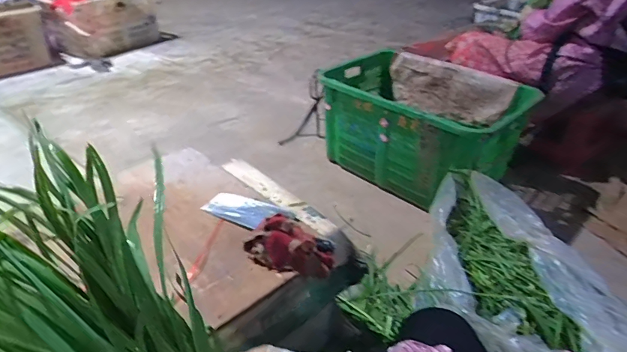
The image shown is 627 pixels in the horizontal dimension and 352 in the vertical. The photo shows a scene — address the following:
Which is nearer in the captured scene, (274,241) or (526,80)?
(274,241)

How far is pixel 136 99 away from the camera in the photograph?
7.294ft

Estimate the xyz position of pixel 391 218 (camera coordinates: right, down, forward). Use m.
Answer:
(0.273, 0.148, 1.457)

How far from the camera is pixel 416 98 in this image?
1.843m

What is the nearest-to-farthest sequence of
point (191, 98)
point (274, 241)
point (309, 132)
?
1. point (274, 241)
2. point (309, 132)
3. point (191, 98)

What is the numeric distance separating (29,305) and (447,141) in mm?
1164

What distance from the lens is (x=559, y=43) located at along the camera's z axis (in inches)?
55.68

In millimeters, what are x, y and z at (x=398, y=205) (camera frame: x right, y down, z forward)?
(305, 106, 1497)

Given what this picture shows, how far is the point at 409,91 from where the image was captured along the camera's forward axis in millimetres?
1856

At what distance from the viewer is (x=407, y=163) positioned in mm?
1442

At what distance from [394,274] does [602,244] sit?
722 millimetres

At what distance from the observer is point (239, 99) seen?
227.1 centimetres

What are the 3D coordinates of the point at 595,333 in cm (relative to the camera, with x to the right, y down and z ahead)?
(53.2, 29.8, 78.9)

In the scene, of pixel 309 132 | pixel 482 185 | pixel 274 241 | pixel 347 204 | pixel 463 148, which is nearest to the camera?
pixel 274 241

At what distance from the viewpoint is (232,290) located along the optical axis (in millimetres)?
656

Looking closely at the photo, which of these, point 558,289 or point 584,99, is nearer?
point 558,289

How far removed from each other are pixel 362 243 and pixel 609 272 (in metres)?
0.728

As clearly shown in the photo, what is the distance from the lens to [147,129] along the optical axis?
6.385ft

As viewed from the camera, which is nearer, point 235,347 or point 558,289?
point 235,347

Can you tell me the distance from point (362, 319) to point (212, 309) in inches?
21.04

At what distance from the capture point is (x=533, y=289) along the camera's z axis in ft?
2.895

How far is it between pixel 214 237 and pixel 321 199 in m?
0.796

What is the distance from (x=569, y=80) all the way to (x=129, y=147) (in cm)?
168.4
